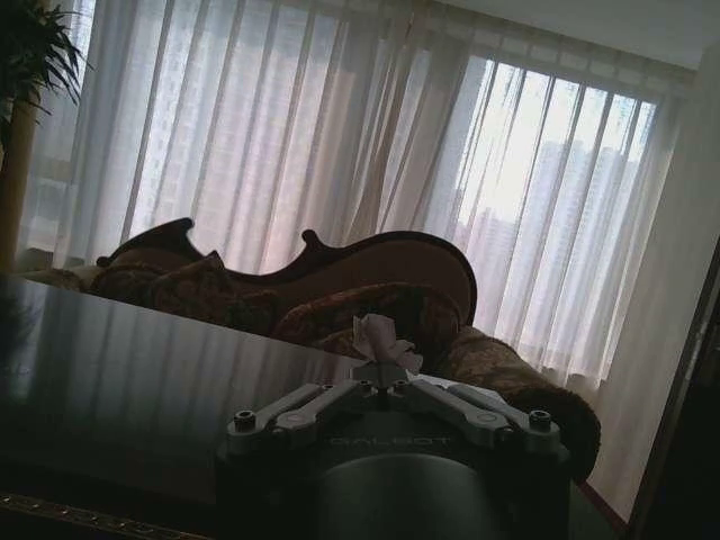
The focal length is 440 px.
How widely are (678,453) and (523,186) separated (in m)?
1.562

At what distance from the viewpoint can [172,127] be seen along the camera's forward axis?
2.526m

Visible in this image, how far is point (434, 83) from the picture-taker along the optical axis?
2.575 meters

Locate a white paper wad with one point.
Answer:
(383, 338)

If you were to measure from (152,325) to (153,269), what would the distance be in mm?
1189

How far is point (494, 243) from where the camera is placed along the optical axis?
8.726 ft

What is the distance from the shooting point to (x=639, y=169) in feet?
8.704

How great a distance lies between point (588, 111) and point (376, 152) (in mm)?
1298

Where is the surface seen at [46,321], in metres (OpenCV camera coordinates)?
(-0.413, 0.066, 0.583)

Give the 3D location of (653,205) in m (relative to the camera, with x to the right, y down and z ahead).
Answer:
(1.815, -0.406, 2.663)

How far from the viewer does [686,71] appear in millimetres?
2604

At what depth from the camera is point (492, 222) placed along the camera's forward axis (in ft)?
8.688

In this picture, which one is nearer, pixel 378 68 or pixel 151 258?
pixel 151 258

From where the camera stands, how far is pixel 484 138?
260.9cm

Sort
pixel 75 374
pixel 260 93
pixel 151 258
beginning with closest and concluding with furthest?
1. pixel 75 374
2. pixel 151 258
3. pixel 260 93

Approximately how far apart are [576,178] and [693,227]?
2.796 ft

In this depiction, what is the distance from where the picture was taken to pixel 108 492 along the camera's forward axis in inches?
11.97

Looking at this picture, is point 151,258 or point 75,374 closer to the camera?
point 75,374
